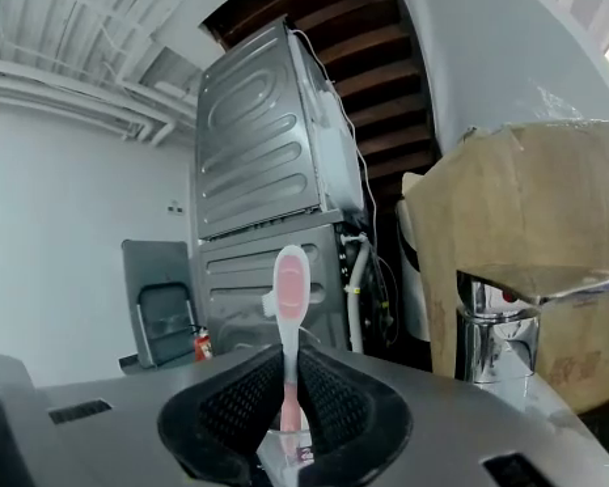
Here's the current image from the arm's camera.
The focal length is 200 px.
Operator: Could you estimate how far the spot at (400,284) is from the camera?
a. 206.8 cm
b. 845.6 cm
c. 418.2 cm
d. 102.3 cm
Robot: d.
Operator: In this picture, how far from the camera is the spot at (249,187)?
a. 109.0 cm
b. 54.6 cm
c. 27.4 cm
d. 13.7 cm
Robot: b.
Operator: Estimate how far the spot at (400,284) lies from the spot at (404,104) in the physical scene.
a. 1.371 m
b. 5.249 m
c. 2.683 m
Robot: a.
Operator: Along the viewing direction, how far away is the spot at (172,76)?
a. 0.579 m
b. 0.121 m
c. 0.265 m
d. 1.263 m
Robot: d.
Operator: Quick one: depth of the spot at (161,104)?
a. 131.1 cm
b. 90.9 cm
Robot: a.
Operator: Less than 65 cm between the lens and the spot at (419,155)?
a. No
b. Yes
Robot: a.
